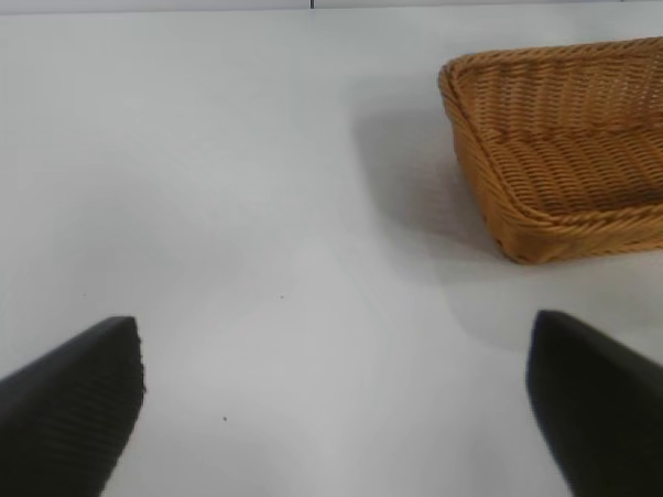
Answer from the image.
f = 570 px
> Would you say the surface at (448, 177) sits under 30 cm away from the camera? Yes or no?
No
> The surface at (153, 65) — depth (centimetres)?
59.6 cm
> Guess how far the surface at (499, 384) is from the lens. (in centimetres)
38.9 cm
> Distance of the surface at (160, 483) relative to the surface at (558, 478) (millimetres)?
241 mm
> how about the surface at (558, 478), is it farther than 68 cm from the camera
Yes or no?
No
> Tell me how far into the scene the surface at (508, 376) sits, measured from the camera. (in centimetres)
39.2 cm
